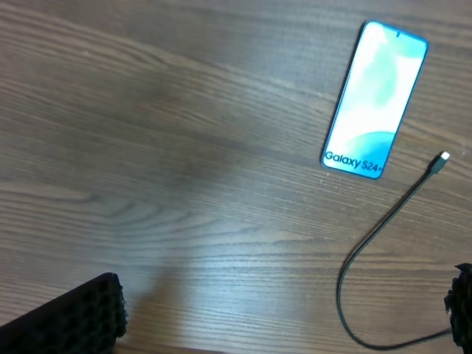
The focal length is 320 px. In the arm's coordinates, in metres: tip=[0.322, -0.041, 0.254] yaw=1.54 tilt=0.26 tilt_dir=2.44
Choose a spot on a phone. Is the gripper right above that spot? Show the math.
Phone: at (390, 52)
Spot straight below the gripper: (237, 148)
Offset right in the image ≈ 0.159 m
Offset up in the image ≈ 0.101 m
Image right, in the arm's axes = (cos(yaw), sin(yaw)) = (cos(1.54), sin(1.54)) = (0.031, 1.000)
Image up, in the arm's axes = (-sin(yaw), cos(yaw)) = (-1.000, 0.031)
Move = offset right · image right + offset up · image up = 0.159 · (0.031, 1.000) + 0.101 · (-1.000, 0.031) = (-0.096, 0.162) m
Target = tip + move = (0.322, -0.041) + (-0.096, 0.162) = (0.226, 0.121) m
Length of the move = √((-0.096)² + 0.162²) = 0.188 m
Lined up (within 0.02 m)? 0.188 ≥ 0.02, so no
